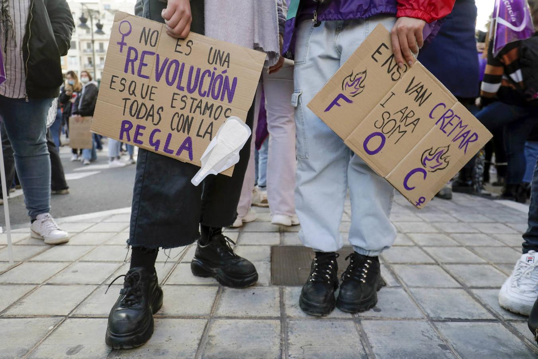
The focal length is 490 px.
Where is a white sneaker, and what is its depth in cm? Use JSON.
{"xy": [48, 230], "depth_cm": 239.7}
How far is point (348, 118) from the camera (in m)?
1.608
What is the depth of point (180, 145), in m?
1.554
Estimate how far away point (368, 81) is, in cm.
160.1
